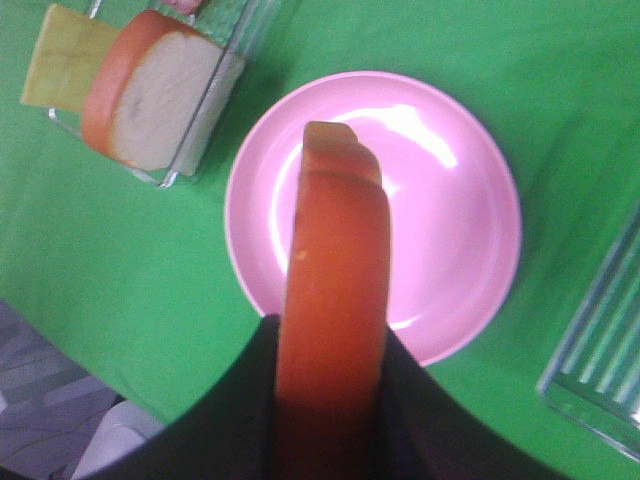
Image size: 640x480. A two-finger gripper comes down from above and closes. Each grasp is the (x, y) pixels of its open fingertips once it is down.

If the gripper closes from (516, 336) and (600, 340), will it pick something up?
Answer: Yes

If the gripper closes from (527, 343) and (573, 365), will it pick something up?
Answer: Yes

